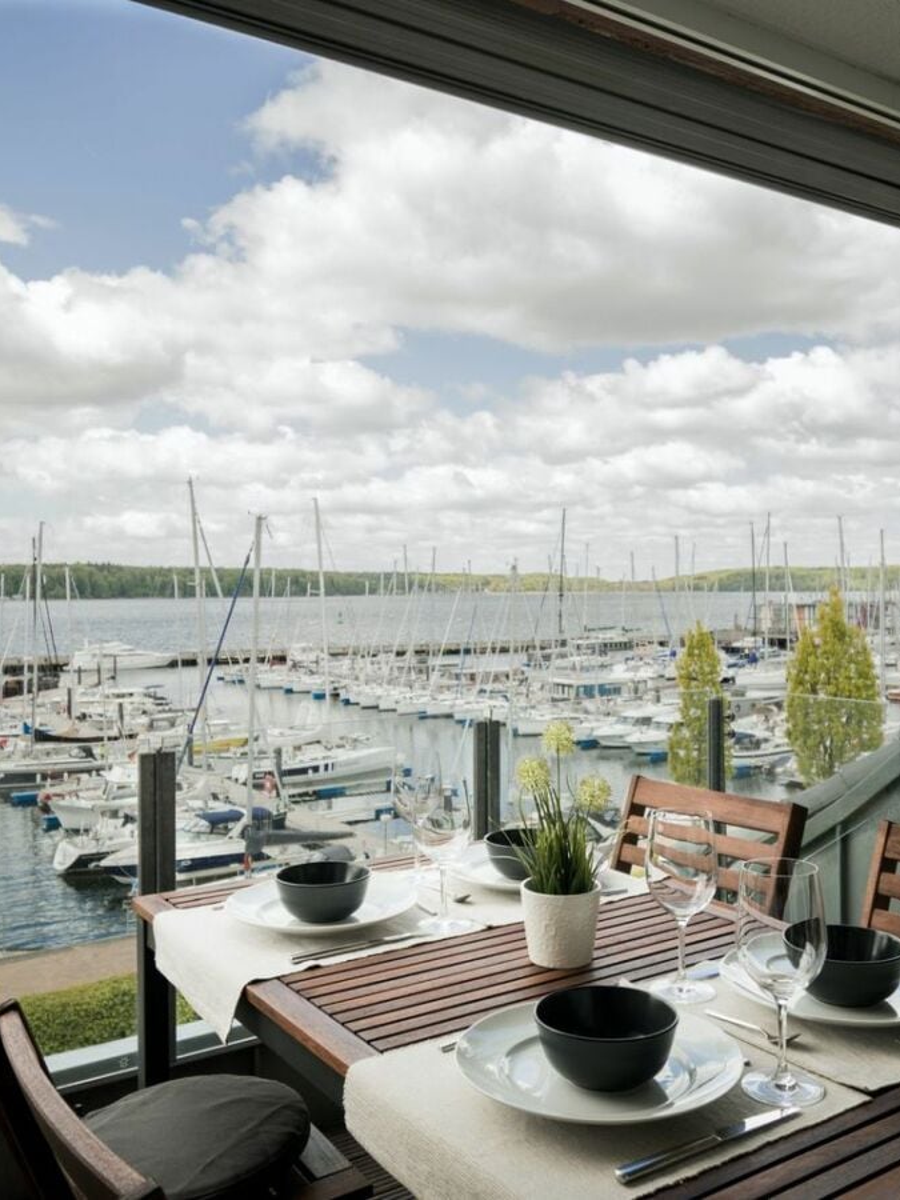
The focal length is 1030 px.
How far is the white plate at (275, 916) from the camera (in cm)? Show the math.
Edges: (224, 912), (418, 897)
Real span: about 31.5 cm
Apparent span = sqrt((418 - 224)^2 + (912 - 897)^2) = 195 px
Depth = focal length * real span / apparent span = 1030 * 31.5 / 195 = 166.4 cm
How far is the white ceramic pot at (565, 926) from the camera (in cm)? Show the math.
Edges: (561, 894), (561, 971)
Real span: about 10.7 cm
Apparent span = 971 - 894 = 77 px
Depth = focal length * real span / apparent span = 1030 * 10.7 / 77 = 143.1 cm
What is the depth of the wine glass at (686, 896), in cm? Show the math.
Edges: (681, 812), (681, 1003)
Real span: about 24.6 cm
Apparent span = 1003 - 812 = 191 px
Depth = focal length * real span / apparent span = 1030 * 24.6 / 191 = 132.7 cm
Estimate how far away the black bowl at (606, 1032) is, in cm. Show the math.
Edges: (535, 1022), (678, 1022)
Real span: about 14.6 cm
Apparent span = 678 - 535 = 143 px
Depth = focal length * real span / apparent span = 1030 * 14.6 / 143 = 105.2 cm
